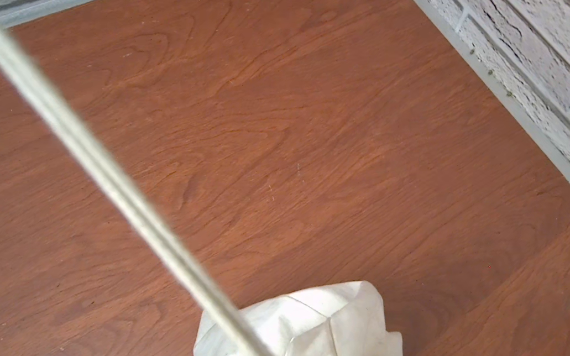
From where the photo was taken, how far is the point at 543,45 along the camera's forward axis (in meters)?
0.39

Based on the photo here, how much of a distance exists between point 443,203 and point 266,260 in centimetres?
19.1

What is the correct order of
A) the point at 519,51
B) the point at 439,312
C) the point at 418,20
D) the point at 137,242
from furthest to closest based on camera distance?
the point at 418,20
the point at 519,51
the point at 137,242
the point at 439,312

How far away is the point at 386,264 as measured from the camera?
346 millimetres

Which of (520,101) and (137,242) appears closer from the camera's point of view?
(137,242)

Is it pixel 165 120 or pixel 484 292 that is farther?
pixel 165 120

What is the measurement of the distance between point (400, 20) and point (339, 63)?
0.11 meters

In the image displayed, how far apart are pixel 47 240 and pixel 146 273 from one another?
9.4cm

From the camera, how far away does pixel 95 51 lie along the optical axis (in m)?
0.47

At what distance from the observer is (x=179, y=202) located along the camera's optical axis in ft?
1.26

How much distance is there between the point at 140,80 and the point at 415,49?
1.064 feet

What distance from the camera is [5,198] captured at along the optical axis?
395mm

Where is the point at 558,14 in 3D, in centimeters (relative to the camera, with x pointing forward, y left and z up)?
(36.3, -28.9, 16.2)

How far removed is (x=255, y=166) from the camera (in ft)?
1.31

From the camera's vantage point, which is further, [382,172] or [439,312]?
[382,172]

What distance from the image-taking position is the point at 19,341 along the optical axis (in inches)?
13.23

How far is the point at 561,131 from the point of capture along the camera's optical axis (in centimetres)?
40.5

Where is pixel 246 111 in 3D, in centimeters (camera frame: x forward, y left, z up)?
(43.0, 3.8, 6.7)

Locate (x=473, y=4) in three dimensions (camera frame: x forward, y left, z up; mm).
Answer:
(459, -242, 206)

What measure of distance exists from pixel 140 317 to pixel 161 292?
0.95 inches

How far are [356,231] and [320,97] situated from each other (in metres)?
0.16

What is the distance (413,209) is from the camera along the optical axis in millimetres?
370

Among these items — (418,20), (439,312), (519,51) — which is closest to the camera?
(439,312)
